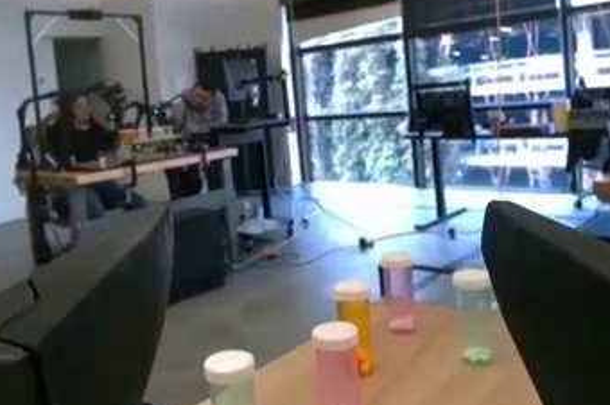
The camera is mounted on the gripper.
Input: Knock the white cap at (228,366) into the pink bottle at (332,336): which way does the pink bottle at (332,336) go on camera, right or left?
Output: Right
Input: To narrow the gap between the white cap at (228,366) and the pink bottle at (332,336) by nudging only the pink bottle at (332,336), which side of the pink bottle at (332,336) do you touch, left or right, in the camera's view?
Output: Right
